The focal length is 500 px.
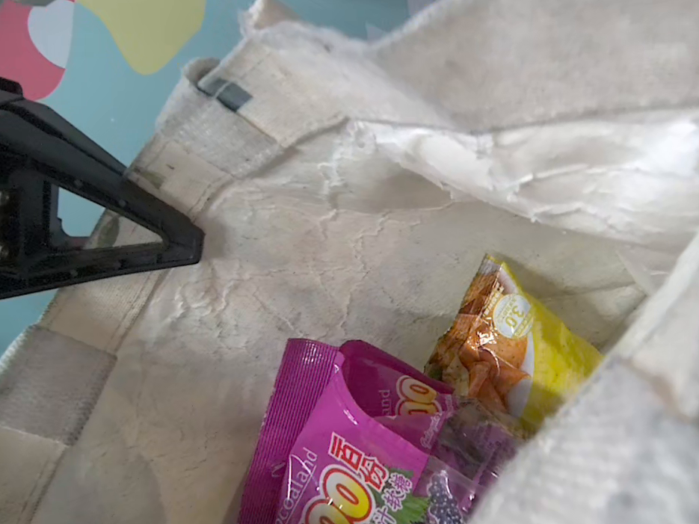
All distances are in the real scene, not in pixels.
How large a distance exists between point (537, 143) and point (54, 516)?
23.6 centimetres

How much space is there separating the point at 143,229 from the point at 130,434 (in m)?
0.087

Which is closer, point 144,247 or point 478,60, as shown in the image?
point 478,60

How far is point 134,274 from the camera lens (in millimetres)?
248

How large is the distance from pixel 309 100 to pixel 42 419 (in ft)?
0.552

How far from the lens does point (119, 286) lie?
0.820ft

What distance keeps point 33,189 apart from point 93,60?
15.30 inches

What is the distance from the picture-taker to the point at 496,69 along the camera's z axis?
86 mm

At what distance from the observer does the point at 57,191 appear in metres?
0.238

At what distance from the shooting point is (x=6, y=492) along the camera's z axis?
22.5 cm

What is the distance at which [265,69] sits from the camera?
17.2cm

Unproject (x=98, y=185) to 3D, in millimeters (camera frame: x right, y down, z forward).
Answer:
(-92, -27, 223)

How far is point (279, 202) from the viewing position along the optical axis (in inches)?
9.08

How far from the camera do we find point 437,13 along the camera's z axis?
8.6 cm

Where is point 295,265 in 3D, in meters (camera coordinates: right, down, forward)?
(-0.021, 0.002, 0.245)

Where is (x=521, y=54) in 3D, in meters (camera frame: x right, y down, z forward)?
(0.028, -0.032, 0.080)

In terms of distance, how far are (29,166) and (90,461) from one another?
11.5cm

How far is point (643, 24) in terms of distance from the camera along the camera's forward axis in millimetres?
61

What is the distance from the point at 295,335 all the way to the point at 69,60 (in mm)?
435
